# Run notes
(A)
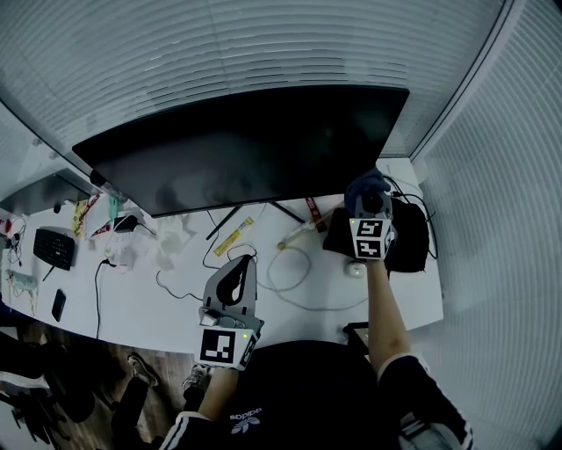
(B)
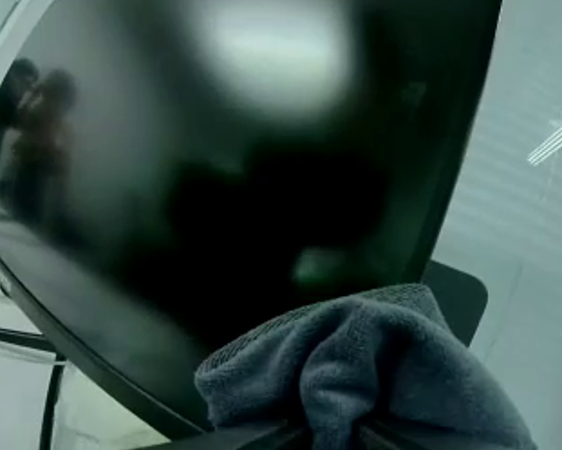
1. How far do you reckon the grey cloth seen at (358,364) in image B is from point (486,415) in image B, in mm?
46
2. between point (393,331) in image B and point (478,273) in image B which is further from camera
point (478,273) in image B
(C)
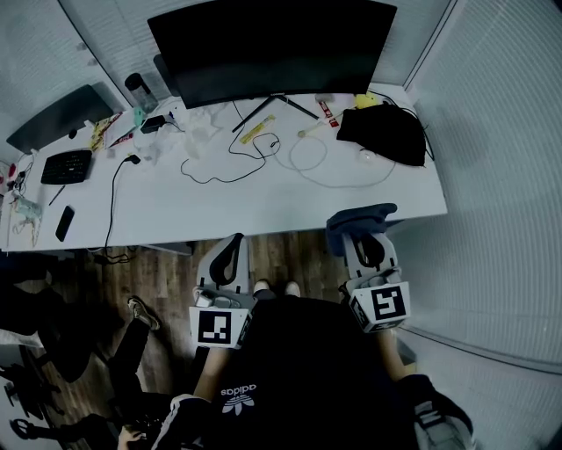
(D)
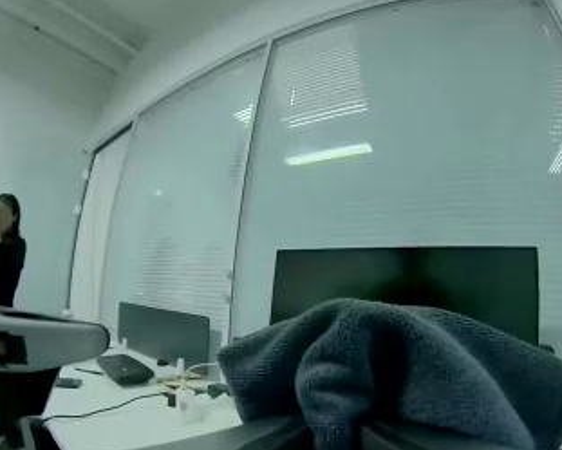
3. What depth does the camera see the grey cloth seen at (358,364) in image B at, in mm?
79
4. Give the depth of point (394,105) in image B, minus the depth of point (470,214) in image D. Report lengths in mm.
-533
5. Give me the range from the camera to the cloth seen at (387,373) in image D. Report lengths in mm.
78
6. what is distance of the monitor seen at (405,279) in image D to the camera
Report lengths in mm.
529
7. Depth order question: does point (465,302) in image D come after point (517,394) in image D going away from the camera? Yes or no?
yes
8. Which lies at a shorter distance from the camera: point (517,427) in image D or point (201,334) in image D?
point (517,427) in image D
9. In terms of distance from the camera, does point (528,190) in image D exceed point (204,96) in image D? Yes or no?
no
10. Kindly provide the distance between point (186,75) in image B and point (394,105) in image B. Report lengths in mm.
120
